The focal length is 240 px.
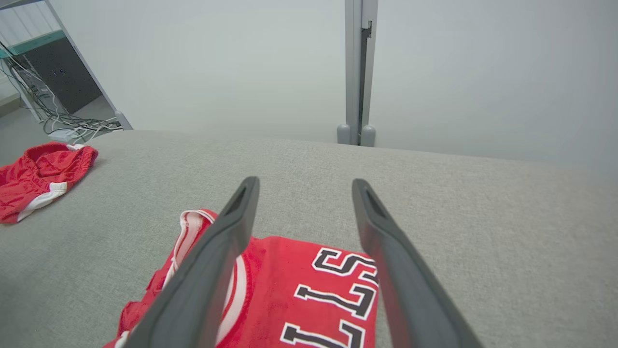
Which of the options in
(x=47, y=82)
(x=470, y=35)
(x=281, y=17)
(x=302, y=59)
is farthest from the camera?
(x=47, y=82)

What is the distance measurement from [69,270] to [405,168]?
454 millimetres

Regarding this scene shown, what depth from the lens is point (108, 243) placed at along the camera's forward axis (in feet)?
0.946

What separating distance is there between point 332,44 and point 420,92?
0.235m

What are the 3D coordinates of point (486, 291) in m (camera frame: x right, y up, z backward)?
(0.160, -0.107, -0.203)

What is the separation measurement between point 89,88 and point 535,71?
255.8cm

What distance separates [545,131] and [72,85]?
2584 mm

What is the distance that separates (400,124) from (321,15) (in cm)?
32.9

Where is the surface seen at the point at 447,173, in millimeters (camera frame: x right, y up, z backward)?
(197, -4, -329)

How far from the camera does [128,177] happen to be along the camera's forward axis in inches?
15.50

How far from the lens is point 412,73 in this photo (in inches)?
21.02

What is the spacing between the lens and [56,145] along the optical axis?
1.418 ft

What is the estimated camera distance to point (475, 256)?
0.749ft

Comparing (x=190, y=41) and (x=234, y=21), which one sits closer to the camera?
(x=234, y=21)

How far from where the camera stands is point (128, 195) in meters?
0.355

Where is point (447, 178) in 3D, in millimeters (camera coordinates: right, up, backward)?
(192, -10, -320)

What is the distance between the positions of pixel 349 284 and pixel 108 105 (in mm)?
2246

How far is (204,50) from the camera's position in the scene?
0.665 meters

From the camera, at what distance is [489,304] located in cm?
19.5

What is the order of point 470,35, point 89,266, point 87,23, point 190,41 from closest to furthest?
point 89,266, point 470,35, point 190,41, point 87,23

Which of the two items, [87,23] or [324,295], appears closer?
[324,295]

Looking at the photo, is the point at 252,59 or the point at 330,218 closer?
the point at 330,218

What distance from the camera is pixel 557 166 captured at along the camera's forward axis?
1.078ft
